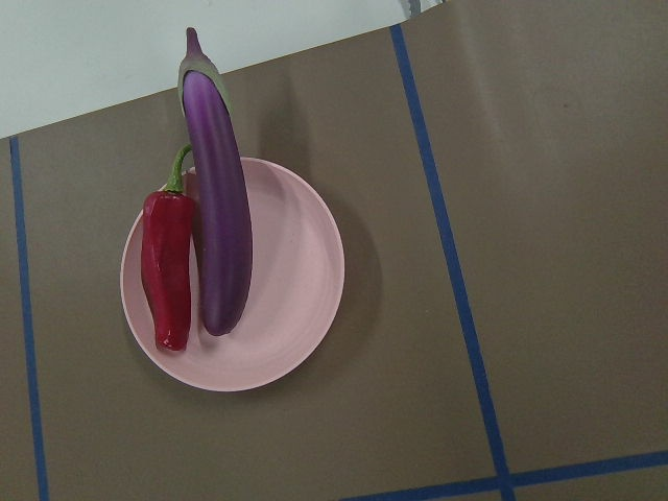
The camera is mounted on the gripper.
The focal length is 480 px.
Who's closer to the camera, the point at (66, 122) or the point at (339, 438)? The point at (339, 438).
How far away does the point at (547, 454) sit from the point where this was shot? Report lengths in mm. ~373 mm.
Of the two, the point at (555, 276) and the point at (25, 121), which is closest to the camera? The point at (555, 276).
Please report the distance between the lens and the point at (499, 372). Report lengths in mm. ~386 mm.
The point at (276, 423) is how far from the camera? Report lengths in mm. ~414 mm.
